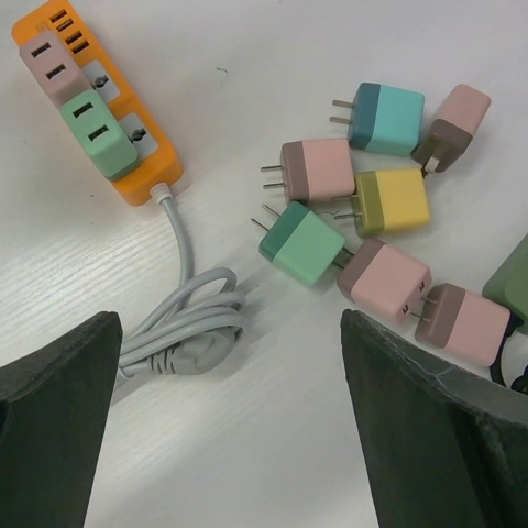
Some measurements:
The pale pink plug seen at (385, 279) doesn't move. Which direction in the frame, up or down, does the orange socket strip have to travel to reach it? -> down
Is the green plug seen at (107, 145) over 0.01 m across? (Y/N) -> Y
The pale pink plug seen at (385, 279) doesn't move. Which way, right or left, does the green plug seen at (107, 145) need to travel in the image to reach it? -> right
